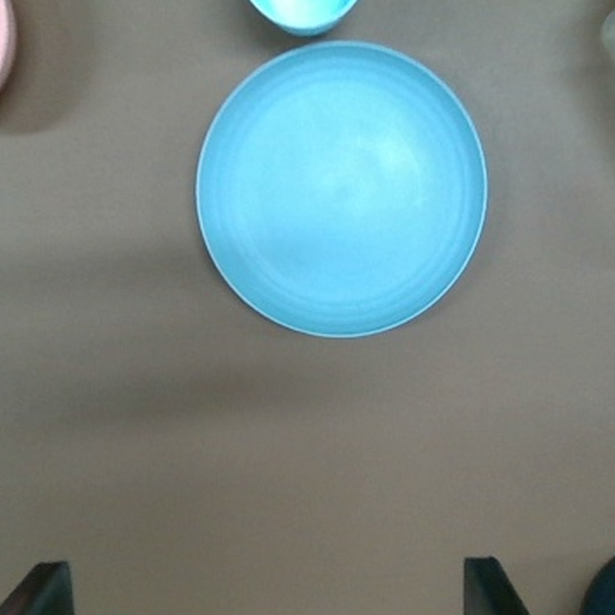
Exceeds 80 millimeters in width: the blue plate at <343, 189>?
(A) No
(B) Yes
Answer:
(B)
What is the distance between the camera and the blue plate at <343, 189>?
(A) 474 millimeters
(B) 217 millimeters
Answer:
(A)
